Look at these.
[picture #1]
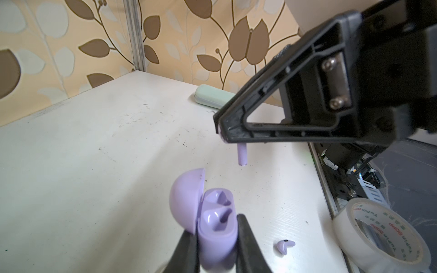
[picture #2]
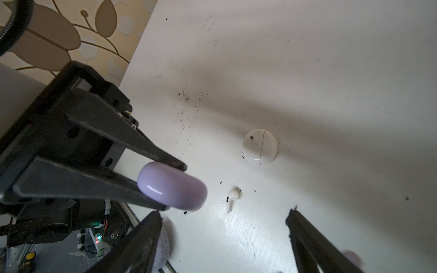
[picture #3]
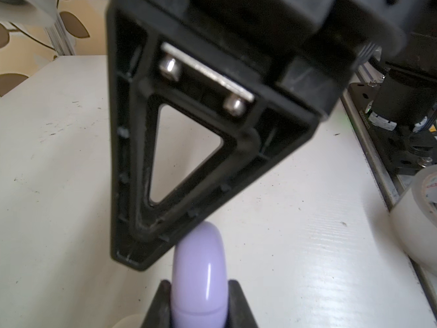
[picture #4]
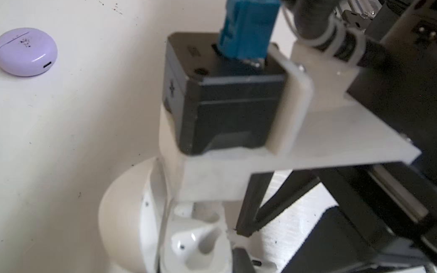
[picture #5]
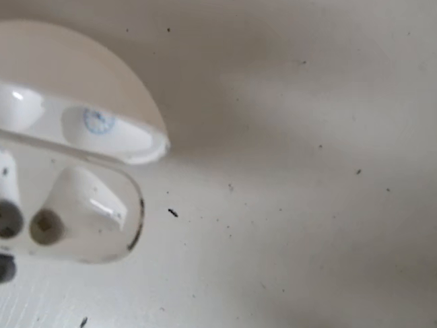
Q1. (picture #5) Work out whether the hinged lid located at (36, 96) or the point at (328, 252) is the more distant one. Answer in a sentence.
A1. My answer is the point at (328, 252).

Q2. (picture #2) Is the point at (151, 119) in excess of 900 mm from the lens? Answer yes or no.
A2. No.

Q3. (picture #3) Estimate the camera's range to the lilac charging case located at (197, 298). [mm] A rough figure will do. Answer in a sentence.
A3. The camera is 69 mm from the lilac charging case located at (197, 298).

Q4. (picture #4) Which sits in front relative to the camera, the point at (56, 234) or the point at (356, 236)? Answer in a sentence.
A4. The point at (356, 236) sits closer.

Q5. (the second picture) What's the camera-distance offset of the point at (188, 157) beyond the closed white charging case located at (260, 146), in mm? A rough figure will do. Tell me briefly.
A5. Estimated 85 mm.

